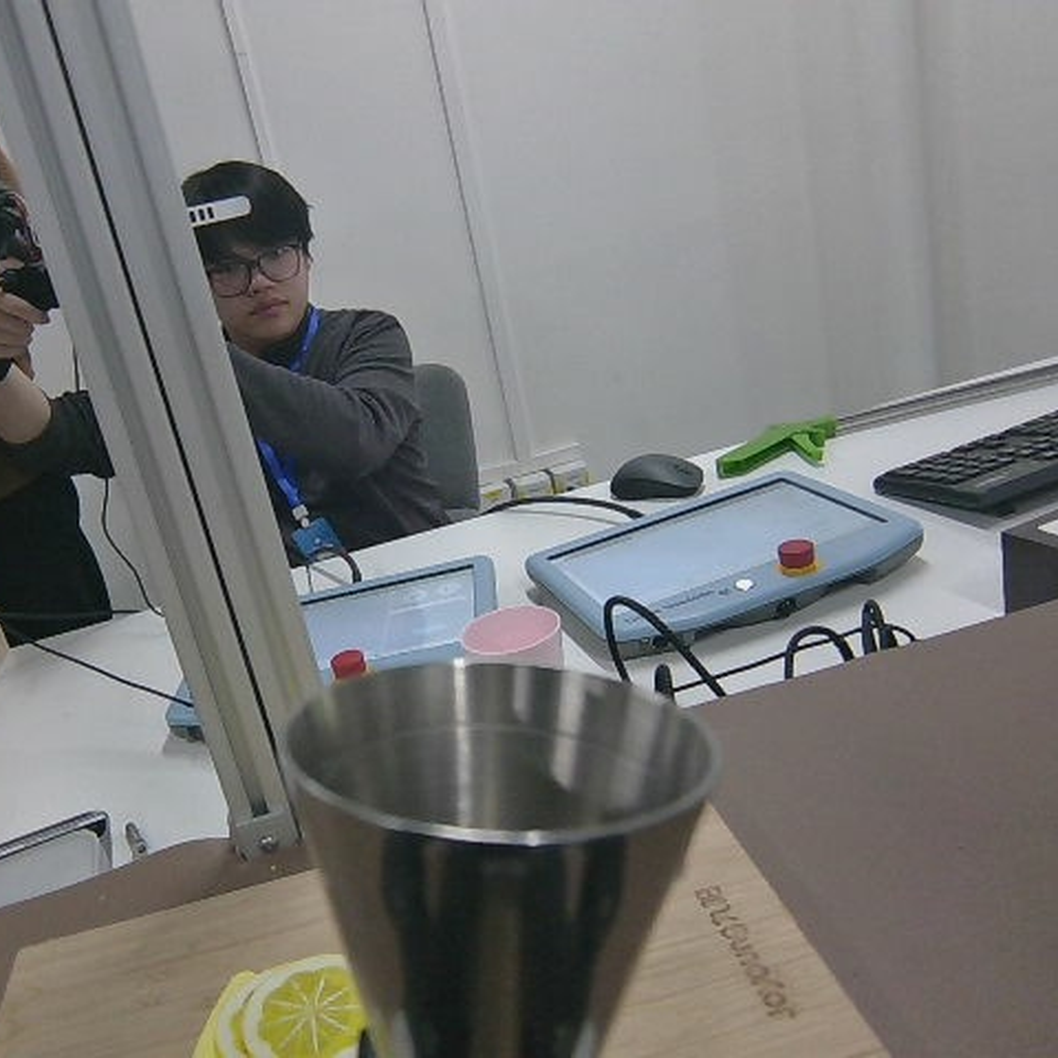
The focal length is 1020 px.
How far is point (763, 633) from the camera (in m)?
0.816
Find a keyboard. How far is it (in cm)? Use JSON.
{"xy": [1048, 450], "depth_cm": 94.6}
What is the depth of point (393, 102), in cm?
221.3
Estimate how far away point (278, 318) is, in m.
1.397
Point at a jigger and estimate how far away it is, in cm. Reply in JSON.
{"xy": [499, 814], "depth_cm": 17.2}
